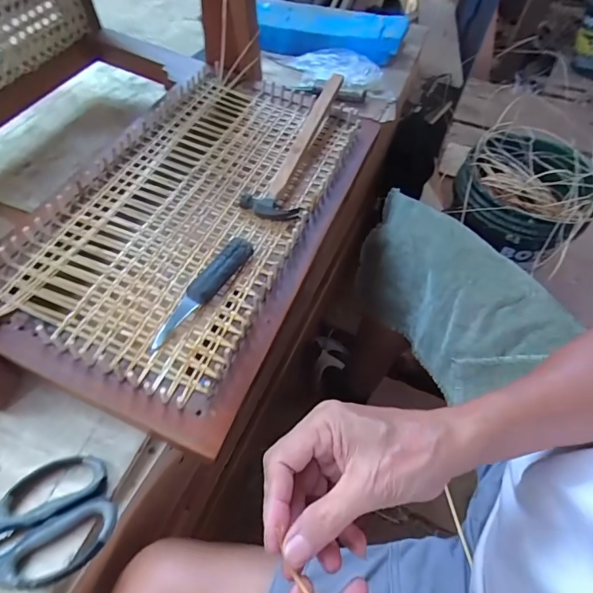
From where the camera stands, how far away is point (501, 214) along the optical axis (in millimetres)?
900

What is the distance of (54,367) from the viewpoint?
35.3 cm

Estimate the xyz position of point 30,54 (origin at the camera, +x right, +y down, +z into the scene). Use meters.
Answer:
(-0.373, -0.339, 0.552)

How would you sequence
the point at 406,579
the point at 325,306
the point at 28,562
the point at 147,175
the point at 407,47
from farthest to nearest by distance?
the point at 325,306 → the point at 407,47 → the point at 147,175 → the point at 406,579 → the point at 28,562

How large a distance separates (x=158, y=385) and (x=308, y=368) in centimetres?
63.4

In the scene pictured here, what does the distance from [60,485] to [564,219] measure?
953 mm

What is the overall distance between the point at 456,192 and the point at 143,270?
813mm

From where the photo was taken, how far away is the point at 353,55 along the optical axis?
2.477 feet

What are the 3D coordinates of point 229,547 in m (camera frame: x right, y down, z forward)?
(-0.058, 0.217, 0.364)

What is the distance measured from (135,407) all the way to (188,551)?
5.09 inches

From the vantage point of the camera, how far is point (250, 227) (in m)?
0.467

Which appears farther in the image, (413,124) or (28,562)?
(413,124)

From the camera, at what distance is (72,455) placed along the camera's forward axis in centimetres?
35.6

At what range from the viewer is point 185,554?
350mm

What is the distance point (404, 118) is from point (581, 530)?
3.298ft

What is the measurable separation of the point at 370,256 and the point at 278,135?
229 millimetres

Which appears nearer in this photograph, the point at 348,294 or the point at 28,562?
the point at 28,562

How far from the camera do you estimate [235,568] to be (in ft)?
1.147

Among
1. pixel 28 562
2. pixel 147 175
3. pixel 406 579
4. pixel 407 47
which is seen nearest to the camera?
pixel 28 562

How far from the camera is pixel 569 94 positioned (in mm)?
2054

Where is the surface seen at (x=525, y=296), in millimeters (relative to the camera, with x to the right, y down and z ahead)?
(280, 0, 515)

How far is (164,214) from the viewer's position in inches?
18.10

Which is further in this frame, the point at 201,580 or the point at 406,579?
the point at 406,579
